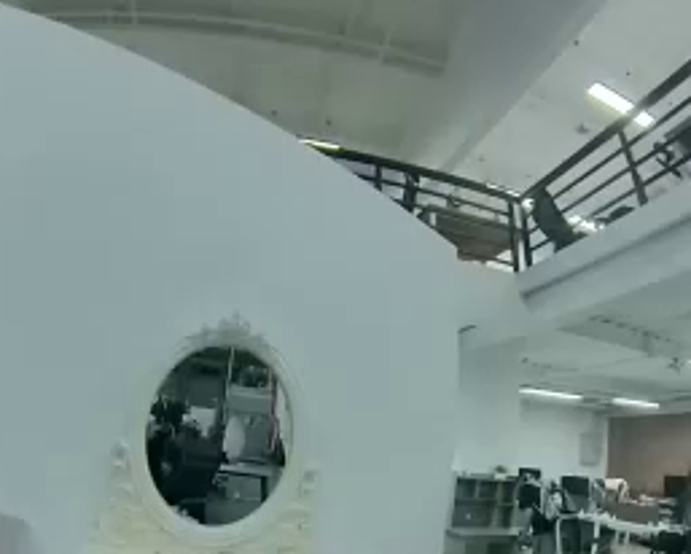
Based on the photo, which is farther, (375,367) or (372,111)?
(372,111)

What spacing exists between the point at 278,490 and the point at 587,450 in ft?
19.639

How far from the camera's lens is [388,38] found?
5011mm

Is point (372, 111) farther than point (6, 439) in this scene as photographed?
Yes

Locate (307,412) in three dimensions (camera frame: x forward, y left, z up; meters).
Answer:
(1.234, 0.106, -0.423)

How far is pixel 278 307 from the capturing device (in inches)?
51.88

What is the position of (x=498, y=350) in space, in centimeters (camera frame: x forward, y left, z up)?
(500.1, -187.7, -83.6)

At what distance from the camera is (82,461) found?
0.946 m

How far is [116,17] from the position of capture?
14.371ft

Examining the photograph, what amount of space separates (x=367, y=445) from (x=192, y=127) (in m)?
1.314

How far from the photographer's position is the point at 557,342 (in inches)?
185.20

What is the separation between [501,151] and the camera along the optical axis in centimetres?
594.4

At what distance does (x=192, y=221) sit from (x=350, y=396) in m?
0.794

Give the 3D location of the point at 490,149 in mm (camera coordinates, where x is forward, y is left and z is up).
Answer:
(5903, -2049, 1788)

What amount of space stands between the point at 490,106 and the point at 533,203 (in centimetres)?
147.6

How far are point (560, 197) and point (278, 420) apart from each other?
12.594ft

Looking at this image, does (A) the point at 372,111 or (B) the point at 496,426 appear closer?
(B) the point at 496,426

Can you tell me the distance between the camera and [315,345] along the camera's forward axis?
1319mm

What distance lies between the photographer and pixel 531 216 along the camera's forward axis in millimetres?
4171

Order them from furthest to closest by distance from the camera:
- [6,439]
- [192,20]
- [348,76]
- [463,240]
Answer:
[348,76] → [192,20] → [463,240] → [6,439]

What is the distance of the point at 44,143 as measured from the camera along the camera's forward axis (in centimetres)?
126.4

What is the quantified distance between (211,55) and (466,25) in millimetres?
3143

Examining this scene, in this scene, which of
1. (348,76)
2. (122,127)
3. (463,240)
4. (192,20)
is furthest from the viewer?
(348,76)
